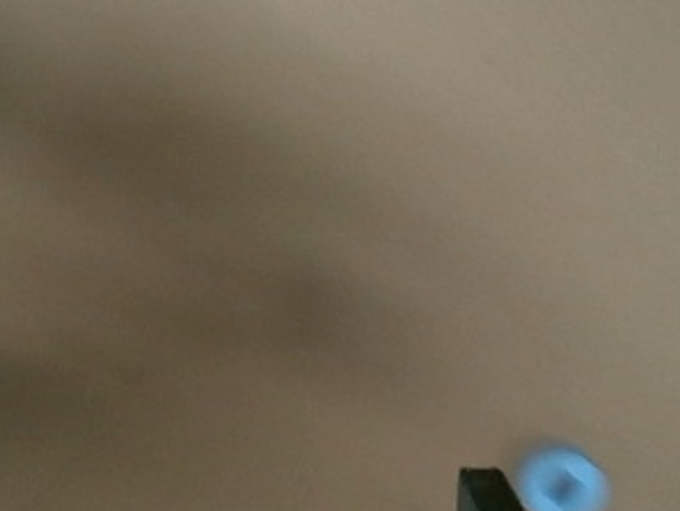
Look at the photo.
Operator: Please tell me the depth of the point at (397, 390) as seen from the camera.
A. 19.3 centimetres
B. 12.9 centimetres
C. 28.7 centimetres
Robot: C.
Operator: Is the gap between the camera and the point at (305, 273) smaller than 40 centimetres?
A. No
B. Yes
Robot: B.
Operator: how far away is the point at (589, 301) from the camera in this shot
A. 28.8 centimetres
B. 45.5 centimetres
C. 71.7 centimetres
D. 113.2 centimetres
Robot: A.
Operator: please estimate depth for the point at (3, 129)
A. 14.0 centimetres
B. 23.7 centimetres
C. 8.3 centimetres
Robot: B.
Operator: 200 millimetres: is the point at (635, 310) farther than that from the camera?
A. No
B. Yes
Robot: B.
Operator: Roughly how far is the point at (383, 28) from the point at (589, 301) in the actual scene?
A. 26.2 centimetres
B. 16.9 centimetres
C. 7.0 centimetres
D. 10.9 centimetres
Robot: D.
